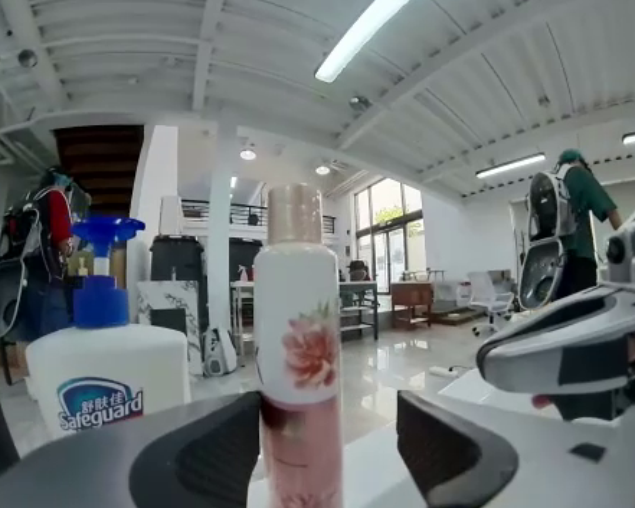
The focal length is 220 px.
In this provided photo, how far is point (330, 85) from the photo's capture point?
2273 mm

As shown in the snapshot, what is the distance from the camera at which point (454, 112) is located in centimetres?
240.5

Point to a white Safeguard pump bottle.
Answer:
(102, 376)

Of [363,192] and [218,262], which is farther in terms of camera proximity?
[363,192]

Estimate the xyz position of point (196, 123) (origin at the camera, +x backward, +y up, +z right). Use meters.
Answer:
(-2.377, 1.645, -1.482)

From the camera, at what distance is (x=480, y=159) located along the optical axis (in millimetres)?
3071

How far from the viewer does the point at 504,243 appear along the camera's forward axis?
411.1 cm

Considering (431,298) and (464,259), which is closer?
(431,298)

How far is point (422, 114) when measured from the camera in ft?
8.417

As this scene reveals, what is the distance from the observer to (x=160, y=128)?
8.251ft

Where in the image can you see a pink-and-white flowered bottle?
(300, 379)

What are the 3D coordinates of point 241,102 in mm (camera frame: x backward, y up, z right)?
(-2479, 1926, -964)

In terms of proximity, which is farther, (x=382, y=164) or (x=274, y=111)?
(x=382, y=164)

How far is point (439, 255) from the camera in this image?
17.800ft

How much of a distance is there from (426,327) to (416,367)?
6.324 ft

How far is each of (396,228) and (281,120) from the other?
394.3 centimetres

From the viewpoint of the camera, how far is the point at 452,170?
3527 mm

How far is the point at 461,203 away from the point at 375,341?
4.413 m

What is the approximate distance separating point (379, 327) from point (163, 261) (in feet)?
10.486
